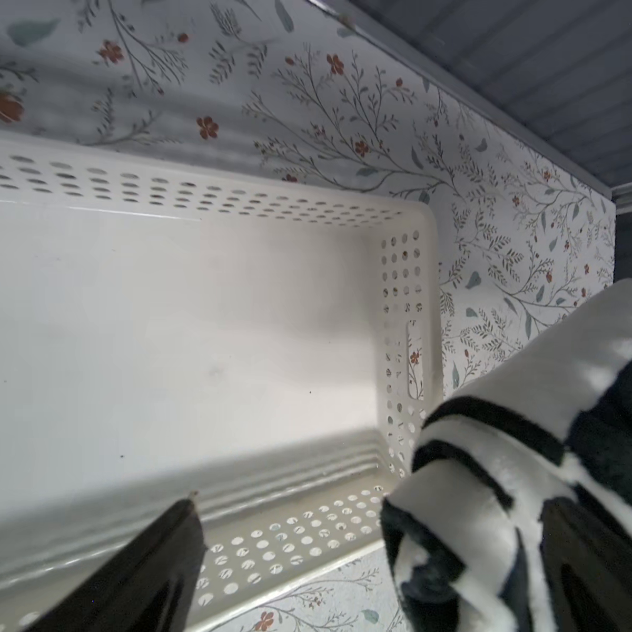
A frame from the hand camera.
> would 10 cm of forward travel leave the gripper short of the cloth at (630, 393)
no
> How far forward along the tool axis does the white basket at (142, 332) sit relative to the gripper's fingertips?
16.1 cm
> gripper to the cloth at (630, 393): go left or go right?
right
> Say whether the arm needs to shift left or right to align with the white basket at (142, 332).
left
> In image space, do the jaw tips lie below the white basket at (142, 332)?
yes
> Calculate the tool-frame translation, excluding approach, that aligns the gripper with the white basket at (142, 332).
left: 16.2 cm, down: 3.8 cm
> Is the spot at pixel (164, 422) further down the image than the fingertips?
no
